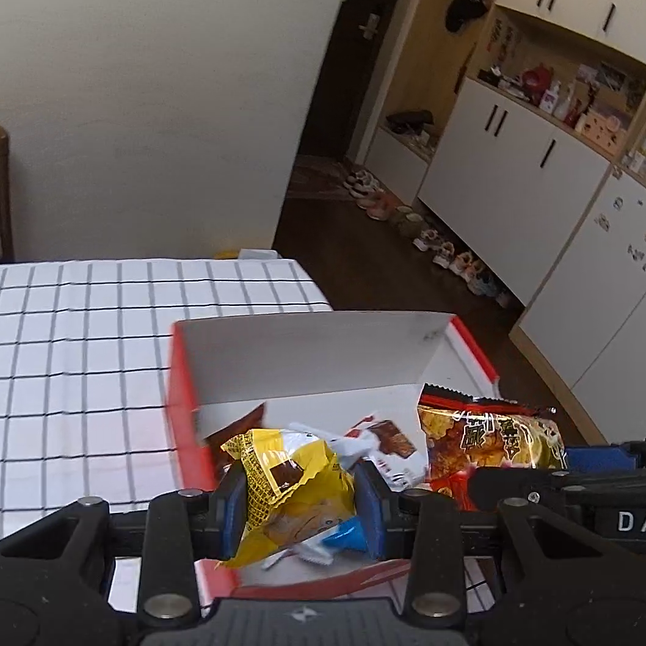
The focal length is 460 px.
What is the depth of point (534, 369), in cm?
188.3
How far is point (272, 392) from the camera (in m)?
0.438
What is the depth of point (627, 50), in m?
1.126
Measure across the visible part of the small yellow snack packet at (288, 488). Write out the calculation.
Physical span ≈ 3.7 cm
Edge pixels: (287, 430), (289, 545)
Apparent span = √((289 - 287)² + (545 - 430)²) = 115 px
